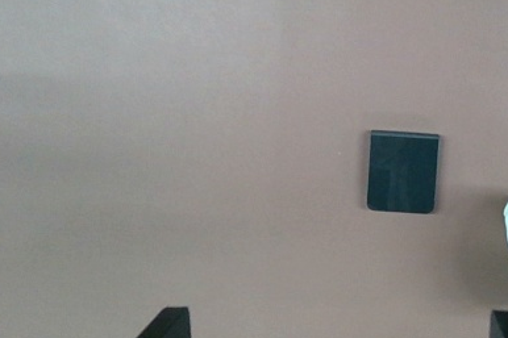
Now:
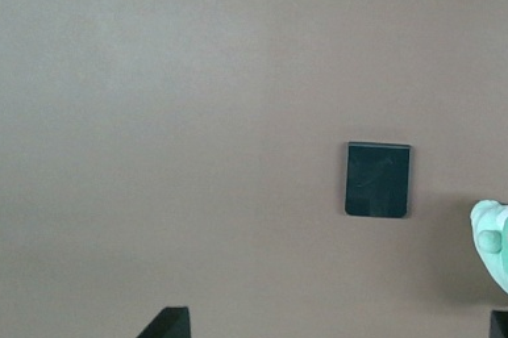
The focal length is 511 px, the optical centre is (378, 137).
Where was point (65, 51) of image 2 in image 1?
[64, 30]
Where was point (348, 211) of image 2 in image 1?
[370, 205]
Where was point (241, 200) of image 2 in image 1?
[255, 192]
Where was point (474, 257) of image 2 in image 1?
[507, 257]
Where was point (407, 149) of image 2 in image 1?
[435, 139]
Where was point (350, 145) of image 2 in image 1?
[373, 134]
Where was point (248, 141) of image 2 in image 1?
[261, 128]
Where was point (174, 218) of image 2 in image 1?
[184, 210]
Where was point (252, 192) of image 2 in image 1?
[266, 183]
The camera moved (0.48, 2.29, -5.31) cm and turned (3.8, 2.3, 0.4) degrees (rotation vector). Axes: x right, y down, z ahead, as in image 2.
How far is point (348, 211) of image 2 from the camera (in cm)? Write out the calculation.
Match in image 1: (370, 205)
Lens distortion: small
Without the rotation = (370, 205) rotated by (-3.8, -2.3, -0.4) degrees = (350, 240)
Parallax in y = 240 − 211 = 29 px
Pixels from centre = 240 − 137 = 103 px
Depth = (focal length × move down − pixels from centre × move ahead) ÷ parallax = (511 × 2.29 − 103 × (-5.31)) ÷ 29 = (1170.19 − (-546.93)) ÷ 29 = 1717.12 ÷ 29 = 59.2 cm
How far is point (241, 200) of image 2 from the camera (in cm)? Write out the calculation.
Match in image 1: (255, 192)
Lens distortion: small
Without the rotation = (255, 192) rotated by (-3.8, -2.3, -0.4) degrees = (232, 228)
Parallax in y = 228 − 200 = 28 px
Pixels from centre = 228 − 137 = 91 px
Depth = (focal length × move down − pixels from centre × move ahead) ÷ parallax = (511 × 2.29 − 91 × (-5.31)) ÷ 28 = (1170.19 − (-483.21)) ÷ 28 = 1653.4 ÷ 28 = 59.1 cm
